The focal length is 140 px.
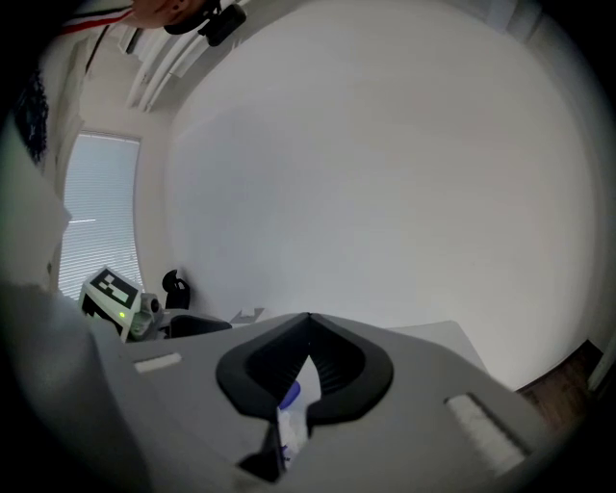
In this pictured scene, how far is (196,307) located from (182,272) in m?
0.272

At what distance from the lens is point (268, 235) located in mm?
487

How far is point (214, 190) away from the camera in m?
0.582

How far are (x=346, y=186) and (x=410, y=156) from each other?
0.617 feet

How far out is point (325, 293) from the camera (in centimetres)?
43.5

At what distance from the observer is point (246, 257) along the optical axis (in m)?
0.539

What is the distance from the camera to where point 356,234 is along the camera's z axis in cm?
38.0

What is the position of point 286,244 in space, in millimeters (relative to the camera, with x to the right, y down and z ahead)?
(-79, 4, 463)

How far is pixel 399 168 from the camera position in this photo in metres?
0.314

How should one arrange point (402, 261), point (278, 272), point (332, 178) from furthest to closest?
point (278, 272) > point (332, 178) > point (402, 261)

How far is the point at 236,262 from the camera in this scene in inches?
22.36

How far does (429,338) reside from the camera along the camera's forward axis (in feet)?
0.918

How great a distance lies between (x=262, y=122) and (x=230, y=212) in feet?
1.238

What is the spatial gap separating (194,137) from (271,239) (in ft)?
2.956

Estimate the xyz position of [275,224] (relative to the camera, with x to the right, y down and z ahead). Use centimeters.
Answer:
(-11.6, -6.0, 47.0)

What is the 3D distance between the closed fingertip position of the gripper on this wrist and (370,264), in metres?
0.317

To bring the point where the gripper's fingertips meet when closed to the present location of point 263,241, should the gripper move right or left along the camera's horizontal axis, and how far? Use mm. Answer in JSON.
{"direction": "left", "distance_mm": 161}

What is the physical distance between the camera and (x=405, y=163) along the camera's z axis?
30.6cm

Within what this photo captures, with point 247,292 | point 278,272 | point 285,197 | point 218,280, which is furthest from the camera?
point 218,280

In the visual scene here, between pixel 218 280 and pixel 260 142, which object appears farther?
pixel 218 280

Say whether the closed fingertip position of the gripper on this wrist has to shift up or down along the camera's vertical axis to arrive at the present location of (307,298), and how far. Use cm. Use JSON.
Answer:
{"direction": "down", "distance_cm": 12.9}

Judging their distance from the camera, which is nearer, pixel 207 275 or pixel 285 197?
pixel 285 197

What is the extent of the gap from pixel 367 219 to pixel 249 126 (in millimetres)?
579

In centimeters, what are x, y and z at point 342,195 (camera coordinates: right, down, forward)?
(8.5, -12.8, 38.0)

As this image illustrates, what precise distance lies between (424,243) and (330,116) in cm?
45.1

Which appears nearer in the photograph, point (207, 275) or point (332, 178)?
point (332, 178)

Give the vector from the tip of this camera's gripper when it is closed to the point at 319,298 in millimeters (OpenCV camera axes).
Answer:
(33, 127, 340)
